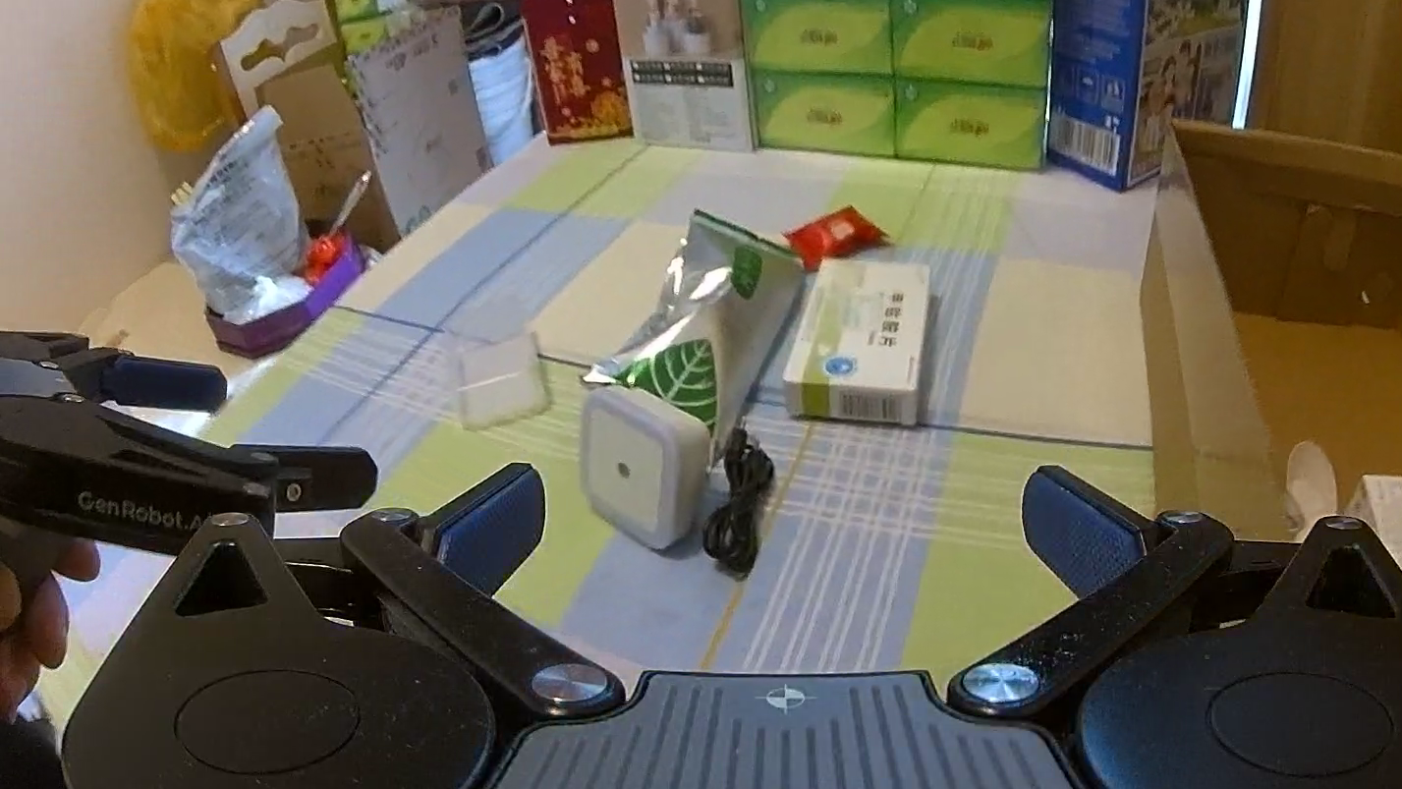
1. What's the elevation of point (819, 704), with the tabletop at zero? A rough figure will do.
0.22 m
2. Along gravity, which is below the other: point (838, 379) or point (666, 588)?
point (666, 588)
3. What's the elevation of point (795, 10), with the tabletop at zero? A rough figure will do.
0.14 m
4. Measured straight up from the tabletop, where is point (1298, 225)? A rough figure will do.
0.08 m
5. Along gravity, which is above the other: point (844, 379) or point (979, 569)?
point (844, 379)
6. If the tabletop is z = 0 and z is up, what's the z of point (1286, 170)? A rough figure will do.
0.11 m
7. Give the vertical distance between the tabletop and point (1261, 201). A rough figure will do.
0.09 m
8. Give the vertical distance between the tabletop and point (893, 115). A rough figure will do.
0.04 m
